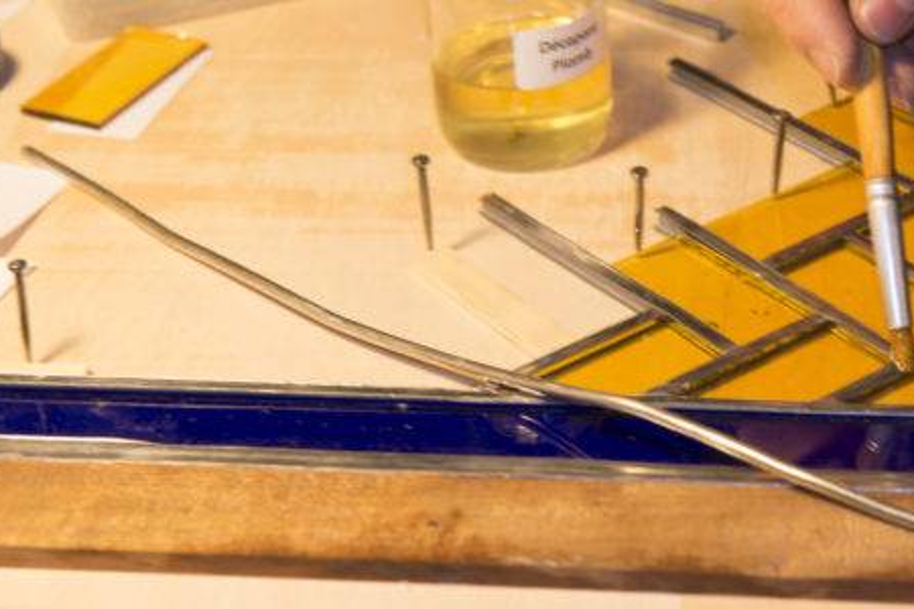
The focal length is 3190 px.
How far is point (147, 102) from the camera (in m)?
1.047
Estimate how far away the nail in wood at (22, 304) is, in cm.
92.7
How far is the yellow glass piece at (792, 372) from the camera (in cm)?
91.2
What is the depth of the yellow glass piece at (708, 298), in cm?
94.9
